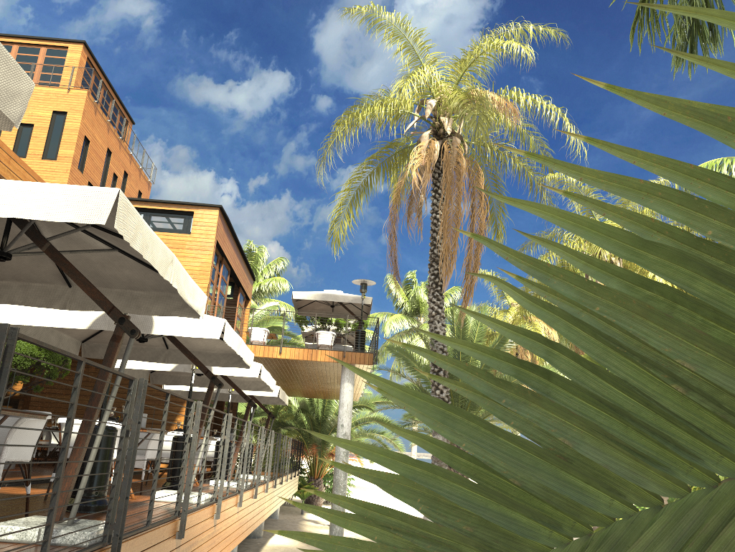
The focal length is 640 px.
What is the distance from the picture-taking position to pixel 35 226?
4.87 meters

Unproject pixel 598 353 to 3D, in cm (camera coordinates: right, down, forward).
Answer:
(16, 6, 43)

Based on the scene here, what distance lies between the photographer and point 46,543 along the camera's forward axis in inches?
117

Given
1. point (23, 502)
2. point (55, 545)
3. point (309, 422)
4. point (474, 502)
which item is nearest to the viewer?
point (474, 502)

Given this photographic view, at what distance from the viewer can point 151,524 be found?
473 cm

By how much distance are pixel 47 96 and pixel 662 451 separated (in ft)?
103

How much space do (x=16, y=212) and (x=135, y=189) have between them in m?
33.4

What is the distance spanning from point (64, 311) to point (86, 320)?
246 mm

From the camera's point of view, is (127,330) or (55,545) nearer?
(55,545)

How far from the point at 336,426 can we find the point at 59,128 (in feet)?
58.7

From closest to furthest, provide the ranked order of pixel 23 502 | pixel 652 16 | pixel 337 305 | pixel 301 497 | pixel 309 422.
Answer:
pixel 23 502, pixel 652 16, pixel 337 305, pixel 301 497, pixel 309 422

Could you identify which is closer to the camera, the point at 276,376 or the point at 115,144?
the point at 276,376

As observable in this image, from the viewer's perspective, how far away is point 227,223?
62.8ft

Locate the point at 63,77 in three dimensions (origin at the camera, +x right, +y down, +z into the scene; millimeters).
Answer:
(-13999, -8580, 29308)

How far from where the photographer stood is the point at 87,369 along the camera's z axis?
16.5m

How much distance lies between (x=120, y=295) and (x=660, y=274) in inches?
226

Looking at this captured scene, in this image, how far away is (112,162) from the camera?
31160 mm

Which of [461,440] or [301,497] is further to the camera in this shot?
[301,497]

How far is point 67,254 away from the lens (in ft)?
17.0

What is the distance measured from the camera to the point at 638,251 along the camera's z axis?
15.1 inches

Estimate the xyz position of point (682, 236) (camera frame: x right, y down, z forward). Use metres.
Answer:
(0.18, -0.02, 0.37)

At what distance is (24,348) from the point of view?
422 inches

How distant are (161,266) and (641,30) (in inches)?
297
